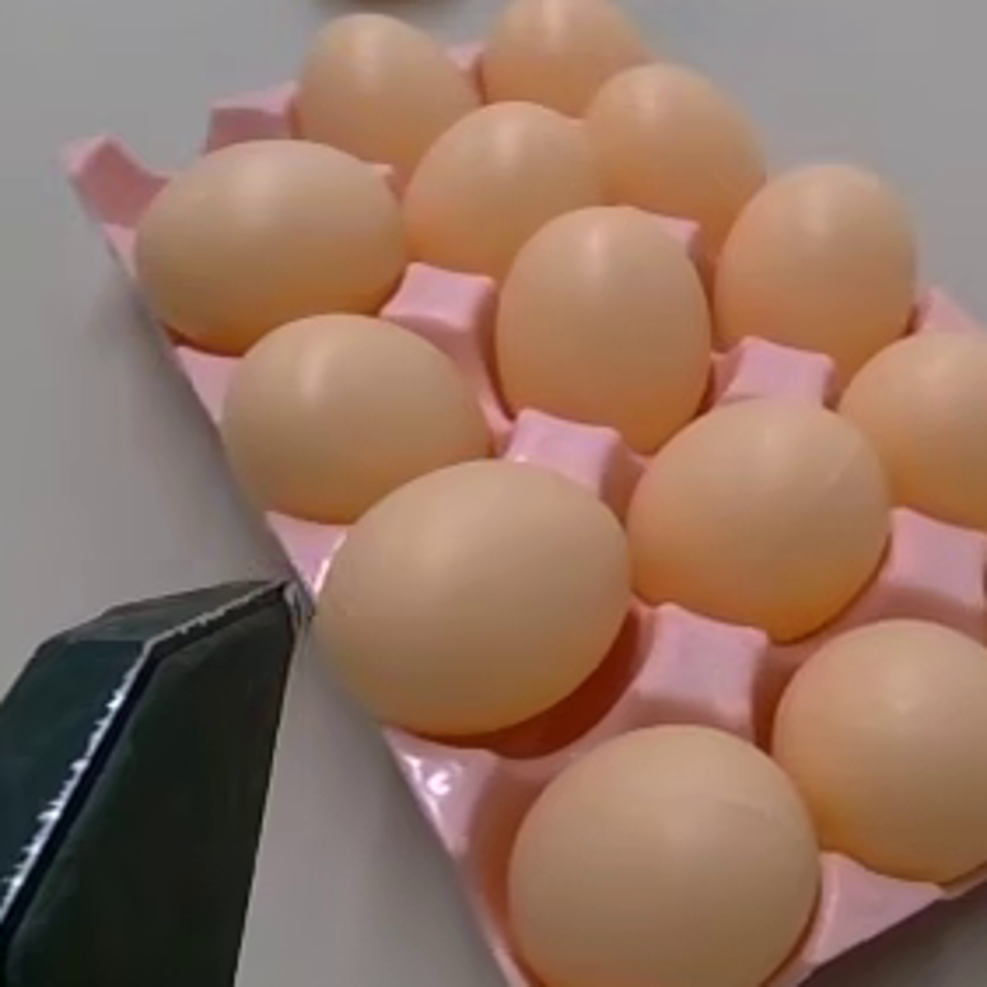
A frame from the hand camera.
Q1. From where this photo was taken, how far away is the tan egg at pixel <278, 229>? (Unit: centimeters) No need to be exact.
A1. Approximately 25 cm.

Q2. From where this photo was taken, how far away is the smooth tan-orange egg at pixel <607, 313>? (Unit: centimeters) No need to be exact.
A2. Approximately 25 cm.

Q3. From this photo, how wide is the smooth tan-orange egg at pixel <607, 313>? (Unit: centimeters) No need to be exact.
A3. 4 cm

